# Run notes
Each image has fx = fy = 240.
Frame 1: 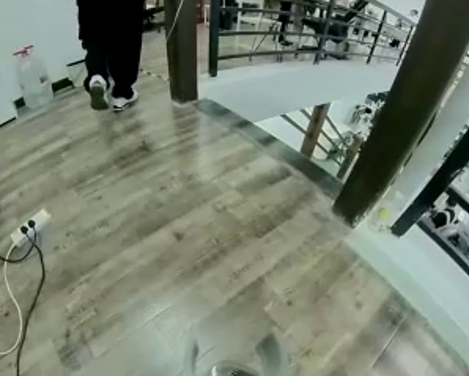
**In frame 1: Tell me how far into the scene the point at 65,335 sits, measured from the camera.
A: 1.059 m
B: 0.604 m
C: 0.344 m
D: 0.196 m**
B

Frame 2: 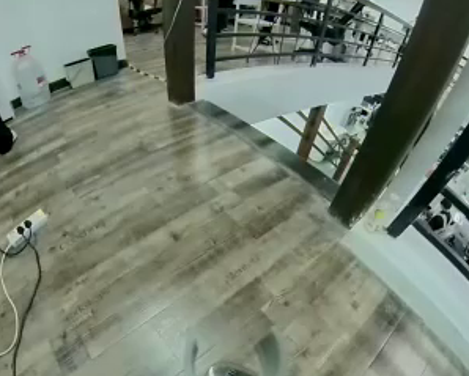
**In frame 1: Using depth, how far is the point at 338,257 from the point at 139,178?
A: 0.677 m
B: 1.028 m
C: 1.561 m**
B

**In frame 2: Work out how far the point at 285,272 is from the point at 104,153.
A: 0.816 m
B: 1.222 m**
B

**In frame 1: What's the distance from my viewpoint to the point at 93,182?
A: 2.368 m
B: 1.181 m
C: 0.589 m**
B

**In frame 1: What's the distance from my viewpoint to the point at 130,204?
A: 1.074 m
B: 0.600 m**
A

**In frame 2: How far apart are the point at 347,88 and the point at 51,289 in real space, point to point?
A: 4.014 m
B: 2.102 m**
A

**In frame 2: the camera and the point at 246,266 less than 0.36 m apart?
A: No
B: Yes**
A

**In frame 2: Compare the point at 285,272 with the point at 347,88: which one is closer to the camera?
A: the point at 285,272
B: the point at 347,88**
A

